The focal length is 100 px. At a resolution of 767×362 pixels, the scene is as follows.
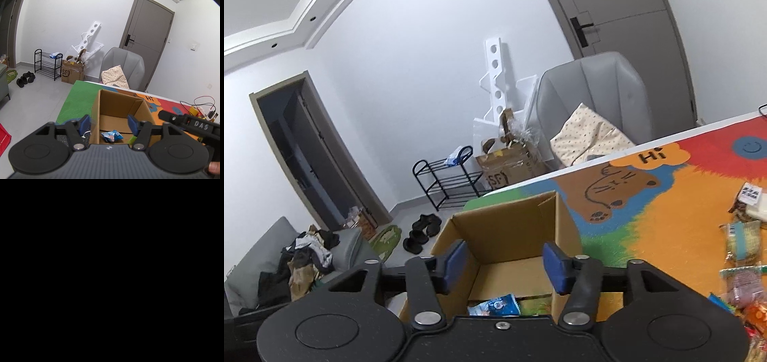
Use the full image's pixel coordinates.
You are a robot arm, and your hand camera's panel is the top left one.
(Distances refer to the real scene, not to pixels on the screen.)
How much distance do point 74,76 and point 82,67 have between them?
226mm

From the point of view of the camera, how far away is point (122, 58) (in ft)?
3.595

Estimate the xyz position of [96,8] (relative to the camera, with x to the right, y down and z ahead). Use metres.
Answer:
(-0.220, -1.516, 1.381)

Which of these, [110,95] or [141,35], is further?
[141,35]

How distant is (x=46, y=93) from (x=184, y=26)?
256.4 cm

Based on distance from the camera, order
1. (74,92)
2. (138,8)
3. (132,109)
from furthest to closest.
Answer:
1. (138,8)
2. (74,92)
3. (132,109)

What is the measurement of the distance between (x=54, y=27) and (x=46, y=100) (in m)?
1.419

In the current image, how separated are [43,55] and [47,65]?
0.842 ft

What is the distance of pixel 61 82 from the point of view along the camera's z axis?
1.786m

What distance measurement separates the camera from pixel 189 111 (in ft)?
1.895

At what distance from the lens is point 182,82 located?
1166 mm

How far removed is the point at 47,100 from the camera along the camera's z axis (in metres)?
1.308

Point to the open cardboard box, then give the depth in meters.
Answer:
(117, 110), 0.350 meters

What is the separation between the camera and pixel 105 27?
1.588 metres

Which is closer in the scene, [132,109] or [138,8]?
[132,109]

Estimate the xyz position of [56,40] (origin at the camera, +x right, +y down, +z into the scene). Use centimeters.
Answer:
(-105.0, -101.8, 166.2)

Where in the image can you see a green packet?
(131, 139)

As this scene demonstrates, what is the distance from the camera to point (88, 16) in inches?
57.61

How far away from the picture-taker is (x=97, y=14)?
4.762 feet
